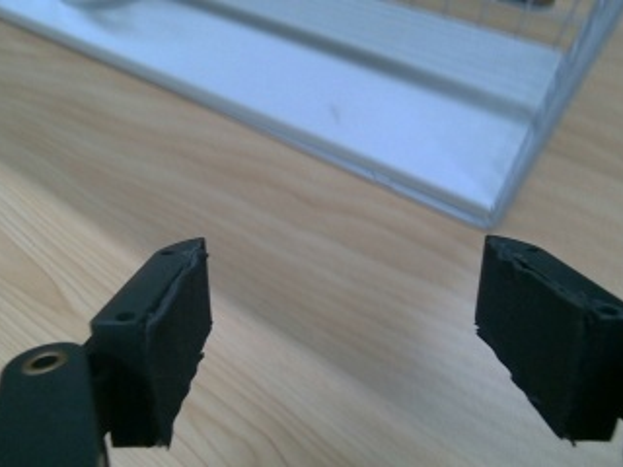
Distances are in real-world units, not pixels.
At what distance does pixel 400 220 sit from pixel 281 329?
0.08 meters

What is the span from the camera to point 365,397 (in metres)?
0.16

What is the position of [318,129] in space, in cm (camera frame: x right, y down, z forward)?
(0.4, -5.7, 23.0)

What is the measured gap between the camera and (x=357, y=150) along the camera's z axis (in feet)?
0.72

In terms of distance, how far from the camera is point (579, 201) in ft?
0.72

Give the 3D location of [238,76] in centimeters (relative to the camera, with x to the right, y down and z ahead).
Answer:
(-4.5, -9.7, 26.0)

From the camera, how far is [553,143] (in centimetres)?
24.3

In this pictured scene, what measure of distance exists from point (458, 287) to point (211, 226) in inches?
4.75

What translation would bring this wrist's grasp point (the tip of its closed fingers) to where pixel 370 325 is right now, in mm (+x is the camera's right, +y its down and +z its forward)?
(17, 33, 68)

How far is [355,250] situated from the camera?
20.2 centimetres

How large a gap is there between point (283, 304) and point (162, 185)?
0.10 m

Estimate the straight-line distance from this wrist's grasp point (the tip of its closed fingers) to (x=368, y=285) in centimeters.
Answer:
8.3

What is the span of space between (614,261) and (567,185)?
0.155ft

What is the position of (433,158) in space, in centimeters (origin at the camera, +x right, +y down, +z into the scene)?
(6.2, -3.8, 21.7)

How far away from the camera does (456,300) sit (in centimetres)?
18.7

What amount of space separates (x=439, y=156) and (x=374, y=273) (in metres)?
0.07

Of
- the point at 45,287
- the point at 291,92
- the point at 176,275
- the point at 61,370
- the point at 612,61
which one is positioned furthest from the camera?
the point at 612,61

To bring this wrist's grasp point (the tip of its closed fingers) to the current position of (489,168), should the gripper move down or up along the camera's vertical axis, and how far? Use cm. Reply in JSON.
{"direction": "up", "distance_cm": 3.9}

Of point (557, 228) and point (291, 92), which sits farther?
point (291, 92)

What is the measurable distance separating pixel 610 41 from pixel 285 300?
304 millimetres

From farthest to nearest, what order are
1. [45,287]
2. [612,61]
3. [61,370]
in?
[612,61] > [45,287] > [61,370]

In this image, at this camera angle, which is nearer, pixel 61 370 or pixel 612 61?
pixel 61 370

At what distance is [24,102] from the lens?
10.51 inches

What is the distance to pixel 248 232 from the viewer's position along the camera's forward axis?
8.18 inches

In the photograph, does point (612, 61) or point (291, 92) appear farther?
point (612, 61)

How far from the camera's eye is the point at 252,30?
290 millimetres

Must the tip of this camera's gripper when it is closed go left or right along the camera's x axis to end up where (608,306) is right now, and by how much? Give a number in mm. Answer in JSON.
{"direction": "right", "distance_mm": 41}
